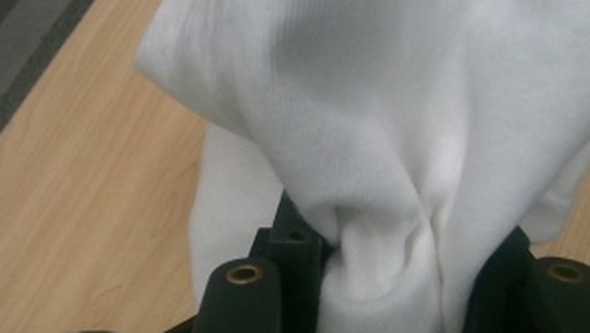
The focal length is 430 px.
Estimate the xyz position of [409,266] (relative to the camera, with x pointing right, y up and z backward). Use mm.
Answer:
(21, -18, -76)

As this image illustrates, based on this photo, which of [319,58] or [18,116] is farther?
[18,116]

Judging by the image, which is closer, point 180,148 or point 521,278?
point 521,278

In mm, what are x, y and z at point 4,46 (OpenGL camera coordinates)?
(-872, 360, -1398)

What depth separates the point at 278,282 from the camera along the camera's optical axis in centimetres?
7.0

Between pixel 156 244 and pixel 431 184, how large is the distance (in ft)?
0.87

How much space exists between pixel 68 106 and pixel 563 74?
39.1 centimetres

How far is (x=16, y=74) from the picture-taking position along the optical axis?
1.34m

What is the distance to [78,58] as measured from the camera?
39.6cm

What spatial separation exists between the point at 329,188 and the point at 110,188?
0.981 feet

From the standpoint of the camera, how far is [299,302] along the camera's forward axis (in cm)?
7.9

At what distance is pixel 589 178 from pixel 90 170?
0.35m

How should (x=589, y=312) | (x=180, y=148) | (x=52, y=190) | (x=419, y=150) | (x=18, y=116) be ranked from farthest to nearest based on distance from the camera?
(x=18, y=116), (x=52, y=190), (x=180, y=148), (x=419, y=150), (x=589, y=312)

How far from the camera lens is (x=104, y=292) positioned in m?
0.31

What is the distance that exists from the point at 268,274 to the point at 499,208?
1.64 inches

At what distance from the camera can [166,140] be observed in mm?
337

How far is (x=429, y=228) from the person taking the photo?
0.261 feet

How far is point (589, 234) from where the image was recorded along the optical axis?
0.730 ft

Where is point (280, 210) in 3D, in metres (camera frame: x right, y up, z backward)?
(-0.003, -0.009, -0.087)

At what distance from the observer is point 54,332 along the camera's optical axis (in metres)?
0.31

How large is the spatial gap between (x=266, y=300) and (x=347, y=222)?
2.4 centimetres

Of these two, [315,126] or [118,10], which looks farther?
[118,10]

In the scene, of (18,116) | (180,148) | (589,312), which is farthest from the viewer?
(18,116)
